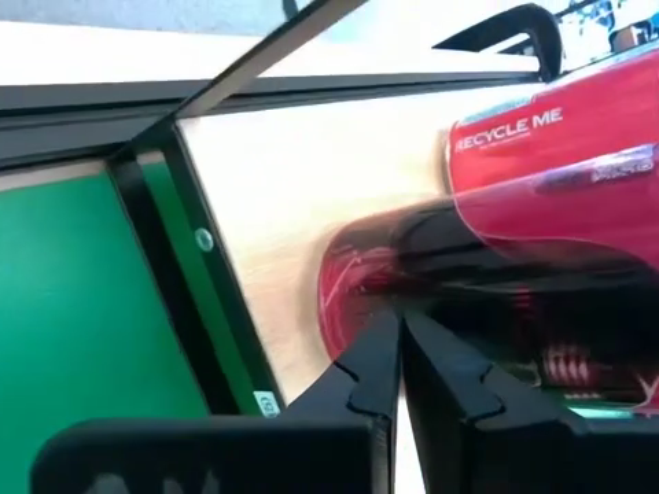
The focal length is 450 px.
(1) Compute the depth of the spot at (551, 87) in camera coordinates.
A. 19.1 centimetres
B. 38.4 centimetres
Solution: A. 19.1 centimetres
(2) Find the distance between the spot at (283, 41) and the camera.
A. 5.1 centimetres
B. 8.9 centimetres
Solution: B. 8.9 centimetres
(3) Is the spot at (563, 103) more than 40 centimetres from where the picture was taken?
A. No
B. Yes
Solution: A. No
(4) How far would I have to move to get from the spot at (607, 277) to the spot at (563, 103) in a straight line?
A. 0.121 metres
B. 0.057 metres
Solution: A. 0.121 metres
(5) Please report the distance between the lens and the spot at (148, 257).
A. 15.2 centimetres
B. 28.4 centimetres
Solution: A. 15.2 centimetres
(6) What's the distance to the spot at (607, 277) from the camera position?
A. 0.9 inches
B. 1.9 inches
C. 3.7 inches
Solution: C. 3.7 inches
